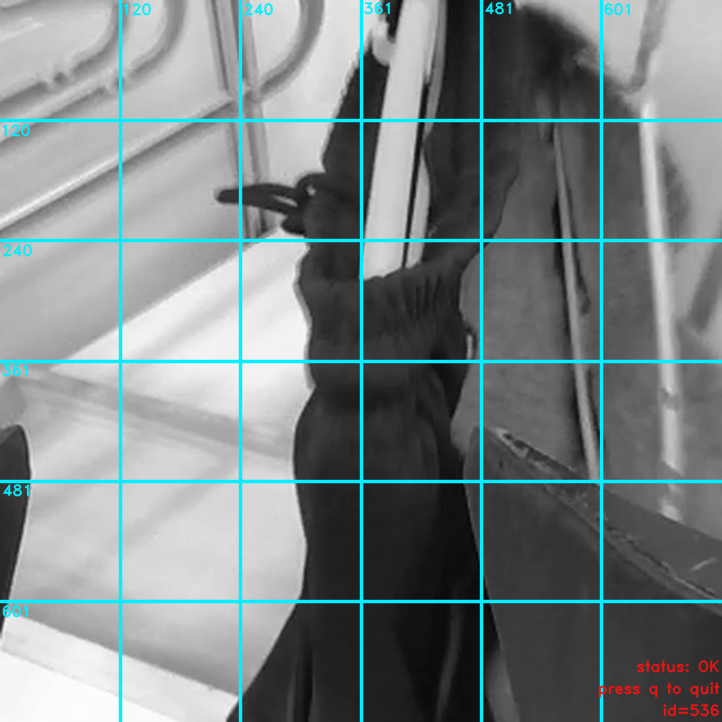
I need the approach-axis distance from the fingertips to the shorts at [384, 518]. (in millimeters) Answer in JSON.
{"answer_mm": 26}

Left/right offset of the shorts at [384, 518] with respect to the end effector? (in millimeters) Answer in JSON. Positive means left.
{"left_mm": -36}

